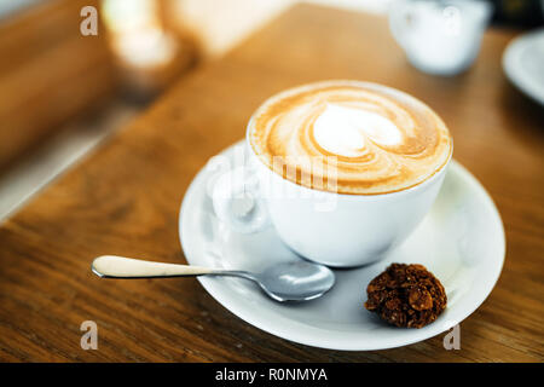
Tell me how wide the chocolate cookie is.
Answer: The chocolate cookie measures 3.6 centimeters across.
Say the depth of the white saucer @ (341, 310).
Answer: From where the picture was taken, the white saucer @ (341, 310) is about 32.2 centimeters away.
Do you know how wide the white saucer @ (341, 310) is?
Answer: In reality, the white saucer @ (341, 310) is 15.0 centimeters wide.
Could you tell me the width of the cappuccino in cup @ (340, 167)?
Answer: The cappuccino in cup @ (340, 167) has a width of 9.0 centimeters.
